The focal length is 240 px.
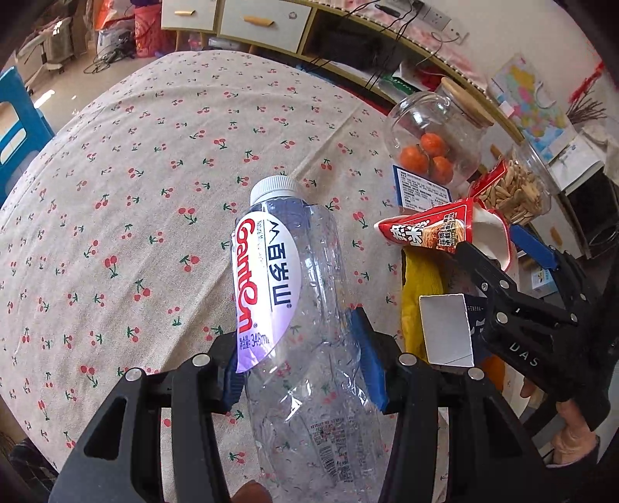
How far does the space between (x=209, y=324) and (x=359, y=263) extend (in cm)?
13.0

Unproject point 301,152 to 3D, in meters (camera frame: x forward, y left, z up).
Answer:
(0.226, 0.003, 0.105)

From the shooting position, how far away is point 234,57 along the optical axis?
0.288 metres

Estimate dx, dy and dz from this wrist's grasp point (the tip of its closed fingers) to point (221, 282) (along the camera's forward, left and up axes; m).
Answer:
(0.028, 0.058, 0.016)

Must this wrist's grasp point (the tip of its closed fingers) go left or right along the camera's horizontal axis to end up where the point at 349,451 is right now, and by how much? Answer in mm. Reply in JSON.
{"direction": "right", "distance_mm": 17}

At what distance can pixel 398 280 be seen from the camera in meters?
0.208

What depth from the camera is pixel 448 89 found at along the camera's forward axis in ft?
0.591

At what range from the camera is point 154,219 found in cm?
16.2

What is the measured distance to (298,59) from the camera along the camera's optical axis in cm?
65.1

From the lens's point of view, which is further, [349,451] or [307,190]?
[307,190]

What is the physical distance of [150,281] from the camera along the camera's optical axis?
144 millimetres

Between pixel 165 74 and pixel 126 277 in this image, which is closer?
pixel 126 277

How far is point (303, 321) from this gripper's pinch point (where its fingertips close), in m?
0.044

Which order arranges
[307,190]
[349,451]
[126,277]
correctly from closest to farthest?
[349,451] → [126,277] → [307,190]

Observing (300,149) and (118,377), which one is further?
(300,149)

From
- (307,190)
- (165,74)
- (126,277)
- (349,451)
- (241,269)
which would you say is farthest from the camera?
(165,74)

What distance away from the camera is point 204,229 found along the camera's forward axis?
0.170 metres

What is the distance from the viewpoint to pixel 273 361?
81 millimetres

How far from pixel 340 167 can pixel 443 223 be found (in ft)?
0.420

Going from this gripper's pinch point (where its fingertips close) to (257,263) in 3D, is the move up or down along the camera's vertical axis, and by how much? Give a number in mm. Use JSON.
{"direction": "up", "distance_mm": 32}

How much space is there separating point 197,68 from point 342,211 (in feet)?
1.065

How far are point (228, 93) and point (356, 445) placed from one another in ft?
1.120

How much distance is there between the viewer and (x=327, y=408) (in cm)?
7.3

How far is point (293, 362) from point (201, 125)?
244 mm

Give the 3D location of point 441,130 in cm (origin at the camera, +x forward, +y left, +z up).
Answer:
(21.4, -15.7, 14.4)

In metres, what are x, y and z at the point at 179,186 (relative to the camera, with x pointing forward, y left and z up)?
(0.178, 0.107, 0.060)

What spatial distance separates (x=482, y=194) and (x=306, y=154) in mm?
234
